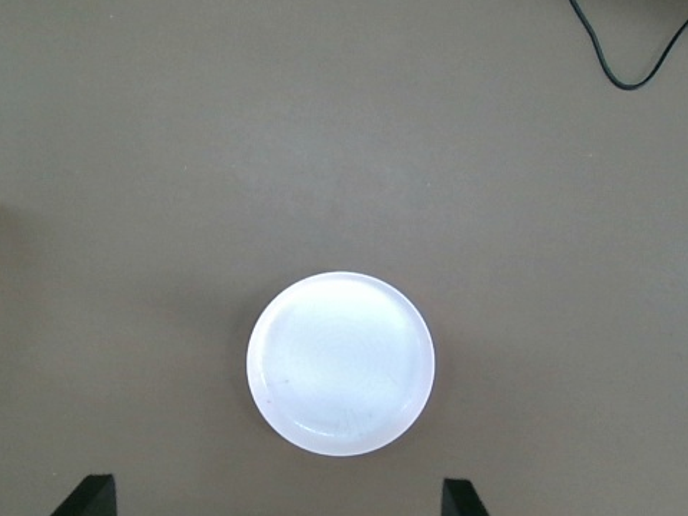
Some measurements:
(1) Quick one: depth of the point at (16,91)? Report lengths in millimetres.
Solution: 545 millimeters.
(2) Work out how far the point at (280,65) is from the camera's viewpoint. Report lengths in millimetres.
Solution: 548 millimeters.
(3) The pale plate at (343,361) is how far from the camera? Report lengths in millimetres.
Solution: 556 millimeters.
(4) So how far away from us is the point at (513,30) in this picture? Report lengths in millimetres.
Solution: 551 millimeters.
